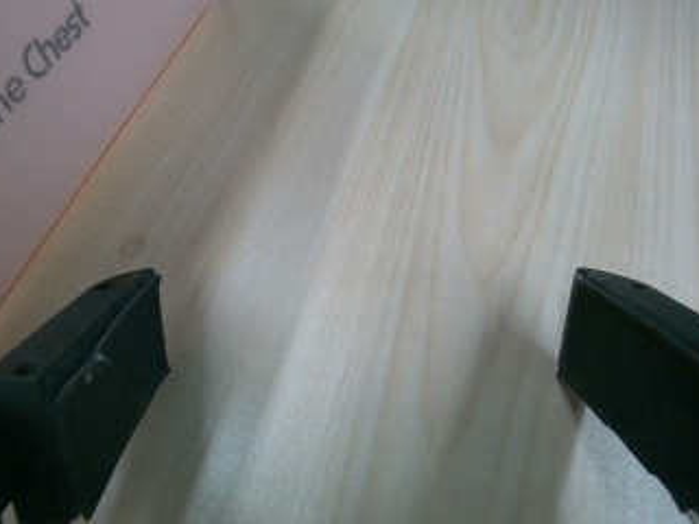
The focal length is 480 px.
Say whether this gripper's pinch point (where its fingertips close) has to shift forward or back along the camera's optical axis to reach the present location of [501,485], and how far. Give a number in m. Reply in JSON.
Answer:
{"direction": "back", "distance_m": 0.019}

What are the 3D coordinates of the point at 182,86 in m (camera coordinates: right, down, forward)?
(-0.050, -0.052, 0.138)

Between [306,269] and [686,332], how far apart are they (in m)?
0.07

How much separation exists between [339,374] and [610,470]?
0.06 metres

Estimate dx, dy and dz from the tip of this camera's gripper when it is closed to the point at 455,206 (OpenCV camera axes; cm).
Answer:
(2.5, -2.2, 1.0)

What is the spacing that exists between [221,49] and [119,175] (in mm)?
55

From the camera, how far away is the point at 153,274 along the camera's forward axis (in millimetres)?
82

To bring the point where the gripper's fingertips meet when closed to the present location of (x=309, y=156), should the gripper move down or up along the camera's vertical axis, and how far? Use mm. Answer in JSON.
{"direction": "up", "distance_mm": 36}

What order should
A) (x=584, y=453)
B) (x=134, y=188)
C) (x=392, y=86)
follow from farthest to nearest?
1. (x=392, y=86)
2. (x=134, y=188)
3. (x=584, y=453)

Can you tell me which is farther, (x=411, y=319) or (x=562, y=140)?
(x=562, y=140)

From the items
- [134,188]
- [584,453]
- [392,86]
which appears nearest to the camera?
[584,453]

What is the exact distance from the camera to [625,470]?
0.321 ft

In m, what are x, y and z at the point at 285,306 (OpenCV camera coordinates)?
(-0.015, 0.010, 0.108)

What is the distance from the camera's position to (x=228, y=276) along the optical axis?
0.362 feet

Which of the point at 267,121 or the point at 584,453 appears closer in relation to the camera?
the point at 584,453

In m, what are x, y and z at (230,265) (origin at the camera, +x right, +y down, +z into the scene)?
(-0.029, 0.001, 0.112)

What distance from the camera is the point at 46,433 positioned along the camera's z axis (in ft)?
0.18

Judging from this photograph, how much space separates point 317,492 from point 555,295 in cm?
7.0

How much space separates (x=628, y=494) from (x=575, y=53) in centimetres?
12.7

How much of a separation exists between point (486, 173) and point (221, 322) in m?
0.08

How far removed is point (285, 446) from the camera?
0.309ft

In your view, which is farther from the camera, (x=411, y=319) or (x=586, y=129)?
(x=586, y=129)

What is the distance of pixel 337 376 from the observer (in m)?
0.10

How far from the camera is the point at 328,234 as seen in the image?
117 mm

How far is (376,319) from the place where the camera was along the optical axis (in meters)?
0.11

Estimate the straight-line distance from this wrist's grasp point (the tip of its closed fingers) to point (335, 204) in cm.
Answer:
2.4

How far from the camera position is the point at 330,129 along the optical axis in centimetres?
13.3
